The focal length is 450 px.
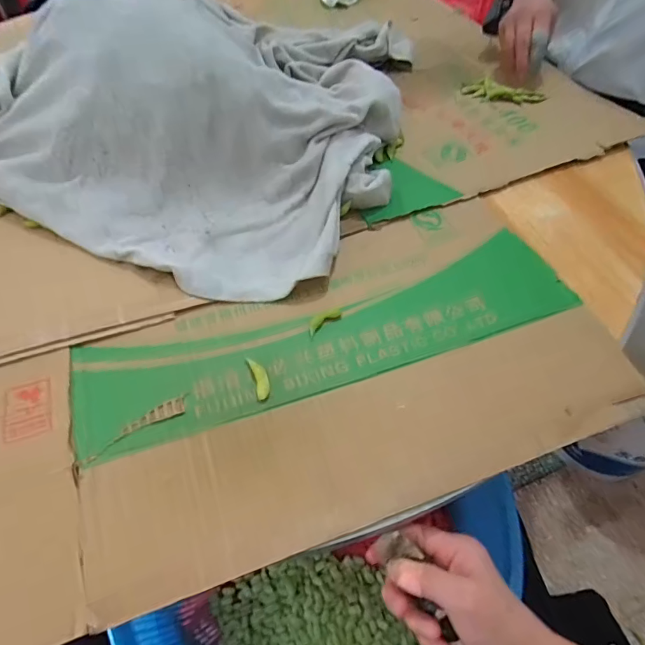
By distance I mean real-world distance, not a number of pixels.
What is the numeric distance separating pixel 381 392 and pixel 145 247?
0.30 meters

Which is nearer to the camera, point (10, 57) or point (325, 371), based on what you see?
point (325, 371)

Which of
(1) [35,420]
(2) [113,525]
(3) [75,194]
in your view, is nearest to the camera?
(2) [113,525]

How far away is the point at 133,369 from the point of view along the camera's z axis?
1.374 feet

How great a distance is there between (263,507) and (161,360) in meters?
0.17

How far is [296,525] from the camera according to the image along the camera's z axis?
1.135 ft

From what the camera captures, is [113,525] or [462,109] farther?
[462,109]

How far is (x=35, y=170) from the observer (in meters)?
0.50

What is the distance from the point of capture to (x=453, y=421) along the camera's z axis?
0.40m

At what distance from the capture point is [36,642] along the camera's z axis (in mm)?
301

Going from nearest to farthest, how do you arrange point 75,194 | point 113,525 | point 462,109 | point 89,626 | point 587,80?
point 89,626
point 113,525
point 75,194
point 462,109
point 587,80

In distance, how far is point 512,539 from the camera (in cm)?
46.8

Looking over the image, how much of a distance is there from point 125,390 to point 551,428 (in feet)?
1.24

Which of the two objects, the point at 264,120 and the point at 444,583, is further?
the point at 264,120

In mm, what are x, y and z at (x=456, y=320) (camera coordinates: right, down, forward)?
(136, -2, 459)

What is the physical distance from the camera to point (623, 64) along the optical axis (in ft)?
2.69

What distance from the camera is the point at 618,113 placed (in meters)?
0.71

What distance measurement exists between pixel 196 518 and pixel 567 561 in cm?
101.6

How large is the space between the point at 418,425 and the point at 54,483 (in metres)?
0.30

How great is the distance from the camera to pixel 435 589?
0.34m

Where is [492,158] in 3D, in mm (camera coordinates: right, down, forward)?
(236, -228, 632)

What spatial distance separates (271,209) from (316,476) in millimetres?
329

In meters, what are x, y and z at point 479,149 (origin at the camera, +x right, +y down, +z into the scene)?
(0.224, -0.247, 0.647)
